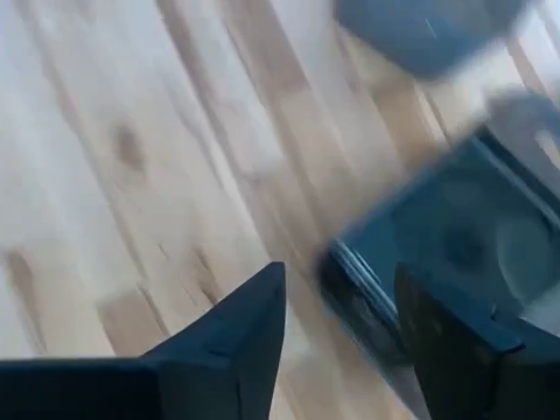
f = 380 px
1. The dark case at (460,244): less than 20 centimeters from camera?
No.
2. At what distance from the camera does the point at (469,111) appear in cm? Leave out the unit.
30.9
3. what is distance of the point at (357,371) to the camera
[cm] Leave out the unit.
28.3
